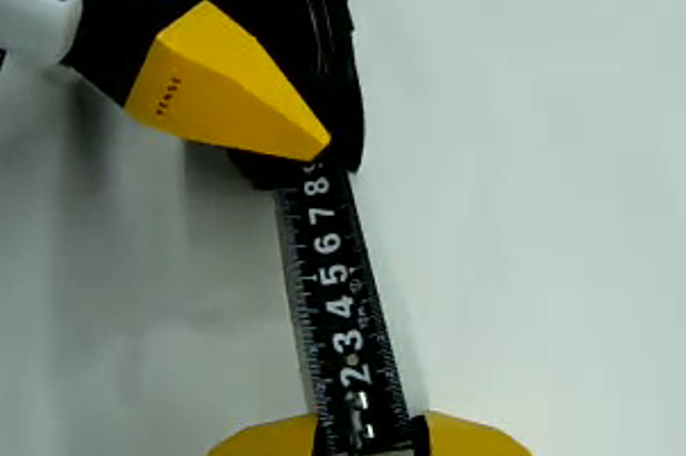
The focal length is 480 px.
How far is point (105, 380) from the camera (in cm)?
13.6
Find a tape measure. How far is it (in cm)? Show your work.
Location: (332, 293)
Opposite edges: (295, 322), (378, 301)
Size in the image = √((378 - 295)² + (322 - 301)²) = 86 px
Actual size ≈ 2.3 cm
Distance from the camera = focal length × actual size / size in the image = 480 × 2.3 / 86 = 12.8 cm
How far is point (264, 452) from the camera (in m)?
0.08
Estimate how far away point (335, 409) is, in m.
0.11
